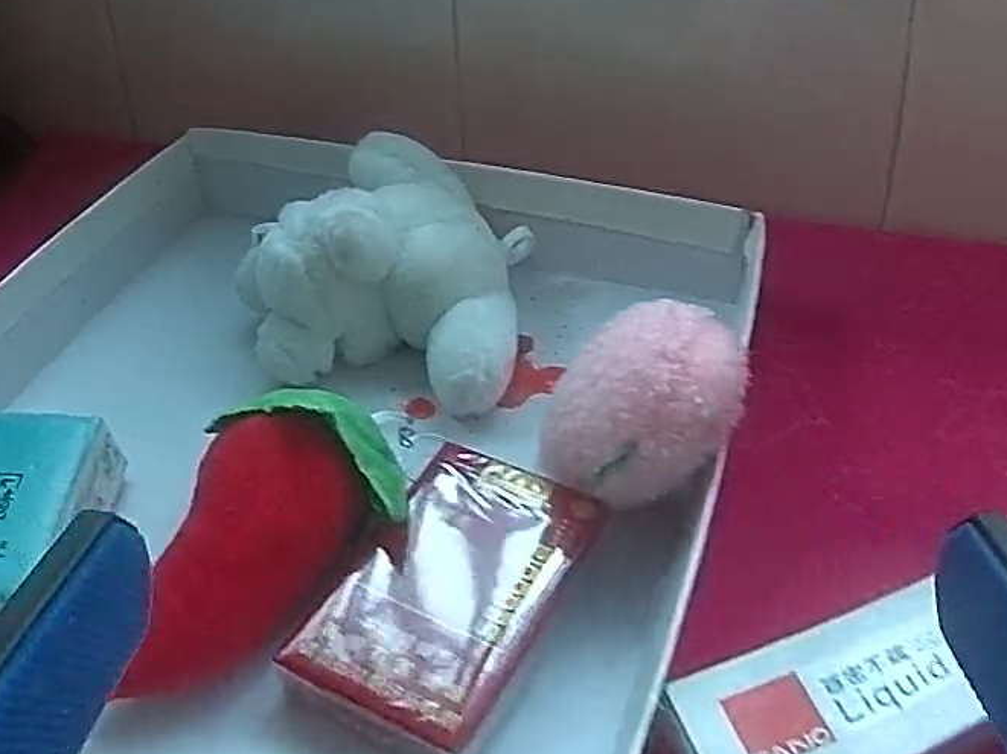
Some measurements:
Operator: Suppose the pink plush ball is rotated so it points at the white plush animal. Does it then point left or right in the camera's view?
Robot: Left.
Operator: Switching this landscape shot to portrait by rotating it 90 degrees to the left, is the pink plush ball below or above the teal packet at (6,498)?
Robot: Above.
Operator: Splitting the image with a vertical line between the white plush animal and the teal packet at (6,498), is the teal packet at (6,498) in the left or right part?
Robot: Left.
